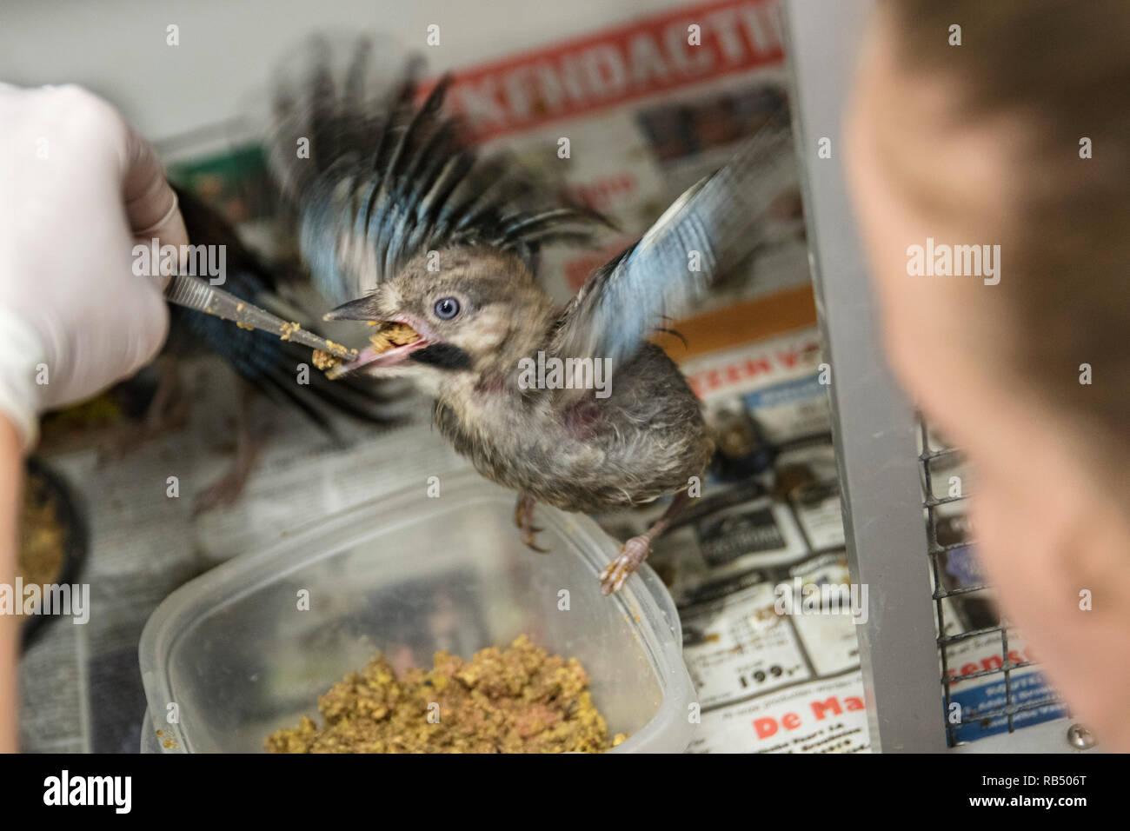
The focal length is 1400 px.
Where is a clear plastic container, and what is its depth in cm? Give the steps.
Location: (406, 616)
Edges: (143, 634), (673, 602)
Apparent size = sqrt((673 - 143)^2 + (634 - 602)^2) = 531 px
Real size ≈ 14.5 cm
Distance from the camera = focal length * real size / apparent size = 1400 * 14.5 / 531 = 38.2 cm
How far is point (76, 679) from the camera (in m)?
0.385
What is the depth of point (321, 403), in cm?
41.4
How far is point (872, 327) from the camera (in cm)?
30.1
